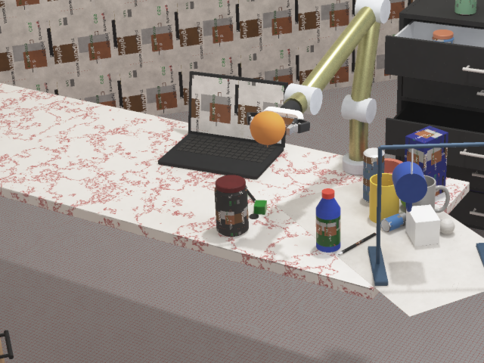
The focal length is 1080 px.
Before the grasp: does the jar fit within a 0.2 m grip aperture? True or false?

true

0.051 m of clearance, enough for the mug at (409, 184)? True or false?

false

